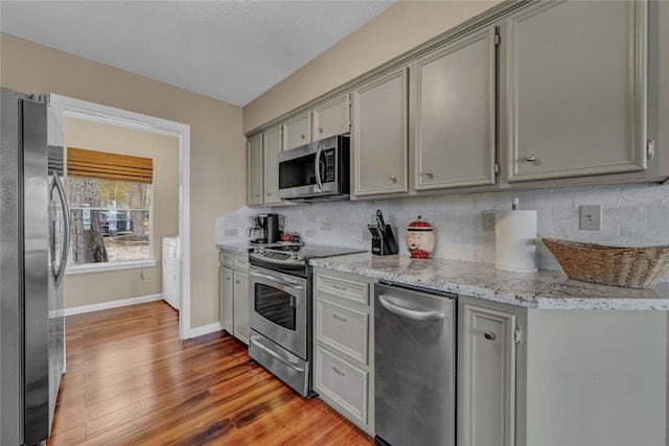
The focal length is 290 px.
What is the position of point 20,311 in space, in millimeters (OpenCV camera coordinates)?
(-1536, 435, 1403)

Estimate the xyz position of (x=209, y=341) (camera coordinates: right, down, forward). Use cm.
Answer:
(-125, 118, 287)

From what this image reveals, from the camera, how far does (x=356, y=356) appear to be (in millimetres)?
1603

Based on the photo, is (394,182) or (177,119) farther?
(177,119)

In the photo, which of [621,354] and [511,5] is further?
[511,5]

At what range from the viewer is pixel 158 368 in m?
2.32

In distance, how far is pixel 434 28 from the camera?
1544 mm

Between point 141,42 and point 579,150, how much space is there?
283 centimetres

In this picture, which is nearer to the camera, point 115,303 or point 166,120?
point 166,120

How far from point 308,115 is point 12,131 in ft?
5.80

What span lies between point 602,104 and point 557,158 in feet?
0.74

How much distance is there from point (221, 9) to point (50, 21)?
1196 millimetres

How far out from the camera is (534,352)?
1007 mm

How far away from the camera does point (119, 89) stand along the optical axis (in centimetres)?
252

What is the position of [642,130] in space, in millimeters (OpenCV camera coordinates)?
(1085, -328, 1012)

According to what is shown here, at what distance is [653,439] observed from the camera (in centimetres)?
106

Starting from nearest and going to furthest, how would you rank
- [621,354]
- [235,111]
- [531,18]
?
1. [621,354]
2. [531,18]
3. [235,111]

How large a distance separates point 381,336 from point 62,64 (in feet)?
10.1

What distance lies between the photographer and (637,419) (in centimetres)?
105

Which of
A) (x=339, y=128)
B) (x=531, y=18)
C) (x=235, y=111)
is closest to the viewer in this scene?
(x=531, y=18)

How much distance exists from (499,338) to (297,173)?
1883 millimetres

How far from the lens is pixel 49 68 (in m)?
2.19

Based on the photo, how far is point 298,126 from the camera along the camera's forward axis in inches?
101
